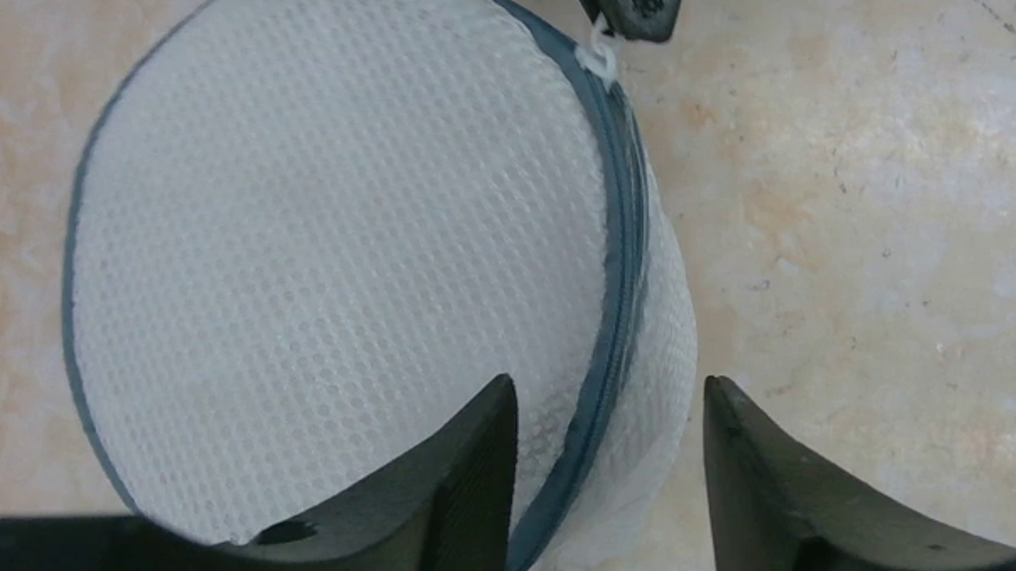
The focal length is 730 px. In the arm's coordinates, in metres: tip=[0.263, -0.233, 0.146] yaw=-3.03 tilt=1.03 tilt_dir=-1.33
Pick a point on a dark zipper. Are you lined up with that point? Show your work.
Dark zipper: pixel (622, 234)
Spot straight below the gripper: (614, 396)
Error right in the picture ≈ 0.004 m
Error up in the picture ≈ 0.033 m
Picture right, in the arm's axes = (cos(yaw), sin(yaw)) = (cos(-3.03), sin(-3.03)) = (-0.994, -0.111)
Picture up, in the arm's axes = (-sin(yaw), cos(yaw)) = (0.111, -0.994)
Move = error right × picture right + error up × picture up = 0.004 × (-0.994, -0.111) + 0.033 × (0.111, -0.994) = (0.000, -0.033) m
Target = tip + move = (0.263, -0.233) + (0.000, -0.033) = (0.263, -0.266) m
Length of the move = √(0.000² + (-0.033)²) = 0.033 m
Lined up (within 0.02 m)? 0.033 ≥ 0.02, so no
